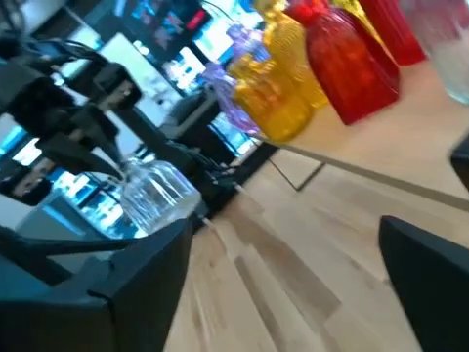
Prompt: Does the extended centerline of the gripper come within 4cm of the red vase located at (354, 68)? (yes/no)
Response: No

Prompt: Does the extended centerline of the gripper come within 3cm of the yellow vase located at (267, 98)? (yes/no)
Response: Yes

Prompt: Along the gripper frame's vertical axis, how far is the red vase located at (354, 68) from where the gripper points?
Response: Up: 4.8cm

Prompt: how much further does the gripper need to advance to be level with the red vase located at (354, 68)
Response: 16.9cm

